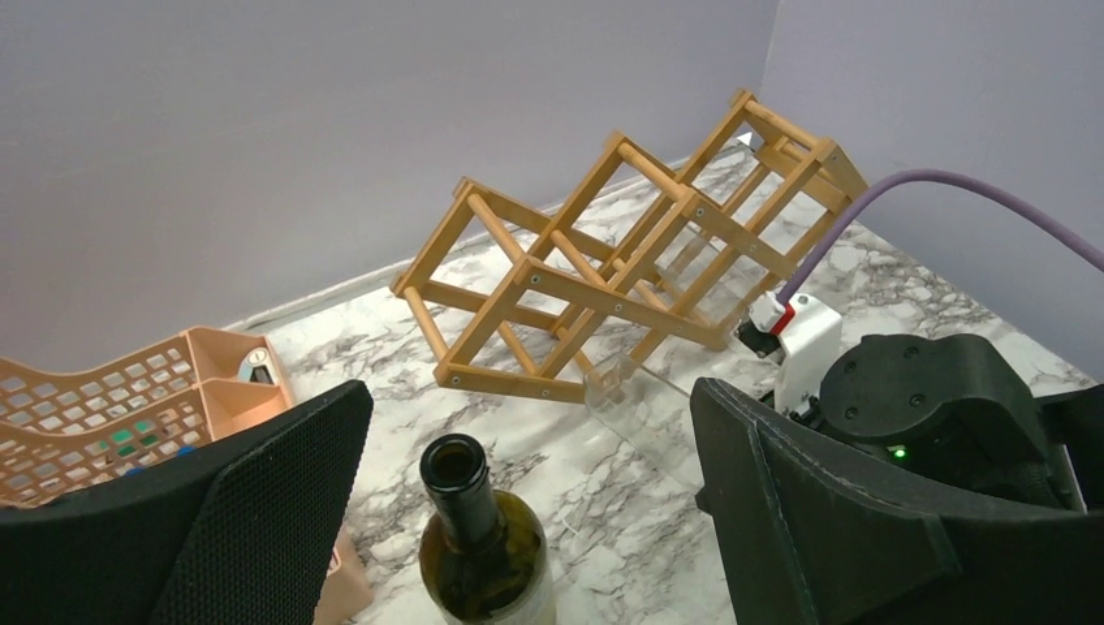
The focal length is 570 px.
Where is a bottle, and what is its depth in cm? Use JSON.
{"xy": [484, 546], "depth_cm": 28.9}
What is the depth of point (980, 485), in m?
0.245
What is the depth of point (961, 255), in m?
0.723
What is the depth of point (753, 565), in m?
0.109
